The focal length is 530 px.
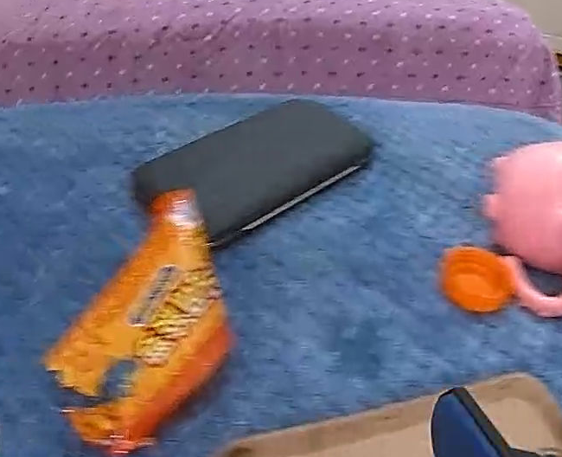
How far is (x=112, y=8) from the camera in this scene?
2.928ft

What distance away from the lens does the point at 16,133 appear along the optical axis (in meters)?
0.365

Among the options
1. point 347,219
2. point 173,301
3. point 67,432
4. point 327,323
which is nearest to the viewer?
point 67,432

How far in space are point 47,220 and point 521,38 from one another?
97.8cm

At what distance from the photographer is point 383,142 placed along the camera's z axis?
0.379 metres

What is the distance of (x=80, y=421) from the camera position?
0.186 m

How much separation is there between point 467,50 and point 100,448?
969 mm

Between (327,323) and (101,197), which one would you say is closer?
(327,323)

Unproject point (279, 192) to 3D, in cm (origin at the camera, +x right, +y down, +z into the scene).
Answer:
(-0.1, -2.1, 31.3)

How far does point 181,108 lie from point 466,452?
34.8cm

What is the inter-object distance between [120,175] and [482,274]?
22.8 cm

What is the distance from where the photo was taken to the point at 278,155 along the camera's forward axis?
13.28 inches

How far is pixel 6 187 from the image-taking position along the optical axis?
0.315 meters

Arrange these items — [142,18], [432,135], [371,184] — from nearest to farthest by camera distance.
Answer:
1. [371,184]
2. [432,135]
3. [142,18]

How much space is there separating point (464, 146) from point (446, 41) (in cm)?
64.4

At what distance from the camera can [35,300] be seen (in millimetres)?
247

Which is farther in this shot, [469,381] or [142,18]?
[142,18]

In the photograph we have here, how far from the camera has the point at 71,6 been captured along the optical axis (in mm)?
908

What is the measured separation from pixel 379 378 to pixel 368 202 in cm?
13.4

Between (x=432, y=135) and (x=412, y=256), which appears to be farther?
(x=432, y=135)

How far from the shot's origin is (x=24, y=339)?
0.226 m

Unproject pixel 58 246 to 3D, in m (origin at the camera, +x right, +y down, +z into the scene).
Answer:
(-0.123, 0.009, 0.280)

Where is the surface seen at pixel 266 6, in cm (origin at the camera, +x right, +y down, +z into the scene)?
(-1.7, -40.0, 90.9)
